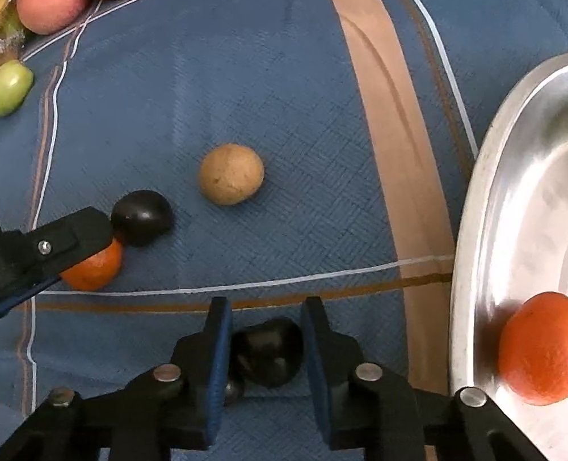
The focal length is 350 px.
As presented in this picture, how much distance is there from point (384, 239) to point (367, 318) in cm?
3.0

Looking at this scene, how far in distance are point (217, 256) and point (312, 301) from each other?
48 mm

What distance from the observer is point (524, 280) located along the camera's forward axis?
0.11 metres

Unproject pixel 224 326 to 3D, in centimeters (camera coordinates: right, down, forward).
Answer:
(-1.8, 2.9, 10.3)

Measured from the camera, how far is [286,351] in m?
0.11

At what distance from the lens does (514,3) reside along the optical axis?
0.14 m

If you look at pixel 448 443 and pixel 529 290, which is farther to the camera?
pixel 529 290

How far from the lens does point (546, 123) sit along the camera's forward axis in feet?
0.36

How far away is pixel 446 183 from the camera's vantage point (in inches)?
5.04

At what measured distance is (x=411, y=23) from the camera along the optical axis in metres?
0.14

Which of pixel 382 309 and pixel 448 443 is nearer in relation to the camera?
pixel 448 443

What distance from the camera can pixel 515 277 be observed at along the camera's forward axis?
0.11 meters

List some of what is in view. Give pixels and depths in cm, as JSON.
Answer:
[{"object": "blue cloth", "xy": [276, 67], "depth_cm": 15.5}]

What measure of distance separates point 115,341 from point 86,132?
4.82 inches

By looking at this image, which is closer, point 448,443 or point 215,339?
point 448,443

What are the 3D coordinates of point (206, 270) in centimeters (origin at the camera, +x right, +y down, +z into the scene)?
(-3.2, 1.7, 14.1)

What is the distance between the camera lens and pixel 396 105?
5.43 inches

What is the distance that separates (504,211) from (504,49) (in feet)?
0.29
